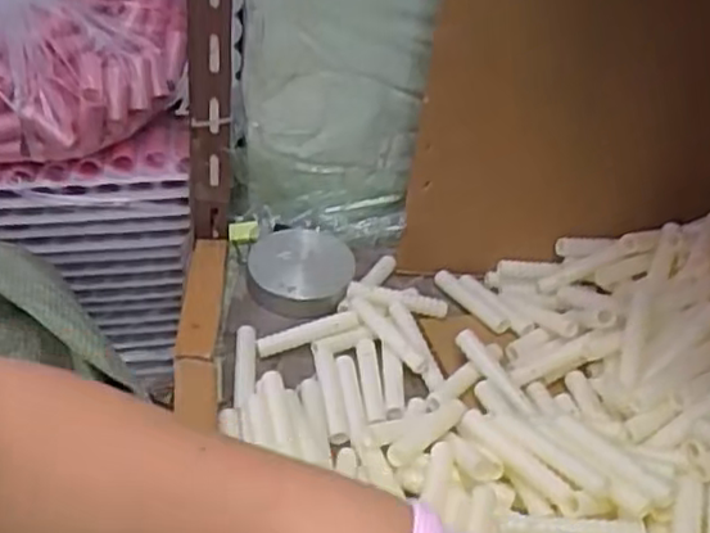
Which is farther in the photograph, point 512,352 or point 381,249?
point 381,249

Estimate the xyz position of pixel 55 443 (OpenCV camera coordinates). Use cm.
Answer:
(-12.3, 7.3, 32.3)

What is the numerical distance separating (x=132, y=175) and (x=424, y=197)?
258 millimetres

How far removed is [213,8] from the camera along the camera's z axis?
21.42 inches

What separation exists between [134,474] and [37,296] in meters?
0.30

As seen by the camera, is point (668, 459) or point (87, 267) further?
point (87, 267)

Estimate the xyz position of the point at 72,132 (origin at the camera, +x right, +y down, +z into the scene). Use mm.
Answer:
(-244, -115, 680)

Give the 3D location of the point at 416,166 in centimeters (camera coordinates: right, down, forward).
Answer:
(4.8, -7.9, 64.4)

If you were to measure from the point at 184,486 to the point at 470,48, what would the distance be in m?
0.39

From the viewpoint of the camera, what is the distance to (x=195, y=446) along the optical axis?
1.058 feet

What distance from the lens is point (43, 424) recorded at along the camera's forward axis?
12.73 inches

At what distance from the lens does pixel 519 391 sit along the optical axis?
1.871ft

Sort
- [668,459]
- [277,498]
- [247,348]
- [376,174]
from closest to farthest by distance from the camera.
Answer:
[277,498] < [668,459] < [247,348] < [376,174]

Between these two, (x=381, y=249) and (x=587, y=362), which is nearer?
(x=587, y=362)

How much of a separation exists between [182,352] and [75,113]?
0.24 metres

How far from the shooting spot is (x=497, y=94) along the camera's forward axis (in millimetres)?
614

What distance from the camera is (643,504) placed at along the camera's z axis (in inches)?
18.34

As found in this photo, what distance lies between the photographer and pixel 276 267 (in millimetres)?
656

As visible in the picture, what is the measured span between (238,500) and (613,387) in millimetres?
324

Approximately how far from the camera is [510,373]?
58.4 centimetres

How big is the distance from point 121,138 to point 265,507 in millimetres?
470

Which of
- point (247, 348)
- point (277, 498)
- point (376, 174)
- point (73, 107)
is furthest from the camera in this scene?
point (376, 174)

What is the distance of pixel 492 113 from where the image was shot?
0.62 meters
